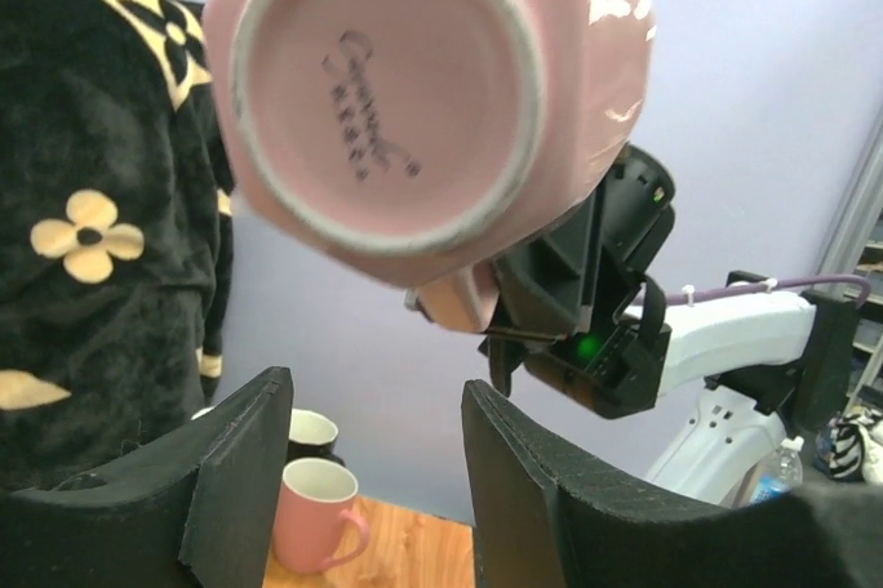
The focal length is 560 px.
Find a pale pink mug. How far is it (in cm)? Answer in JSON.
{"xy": [318, 495], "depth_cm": 61.0}
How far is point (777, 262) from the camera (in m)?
0.725
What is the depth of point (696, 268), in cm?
73.7
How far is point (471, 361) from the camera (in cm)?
78.9
